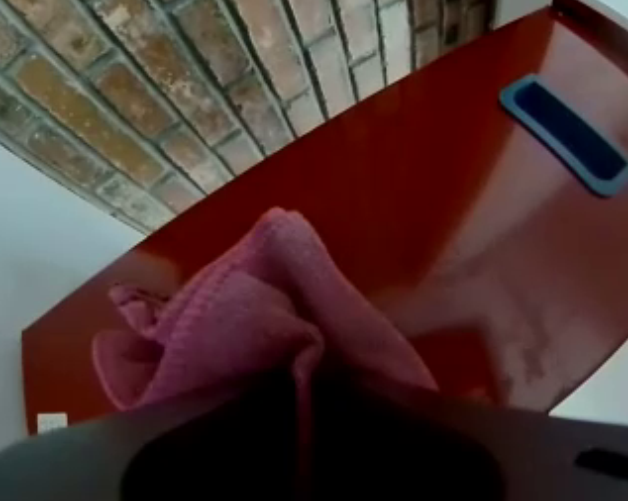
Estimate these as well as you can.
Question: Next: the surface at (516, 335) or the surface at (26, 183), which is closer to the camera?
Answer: The surface at (516, 335)

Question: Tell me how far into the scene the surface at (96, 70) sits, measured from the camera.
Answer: 23.8 cm

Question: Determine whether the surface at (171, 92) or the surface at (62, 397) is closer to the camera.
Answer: The surface at (62, 397)

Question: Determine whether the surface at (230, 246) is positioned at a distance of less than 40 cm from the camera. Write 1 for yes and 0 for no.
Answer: 1

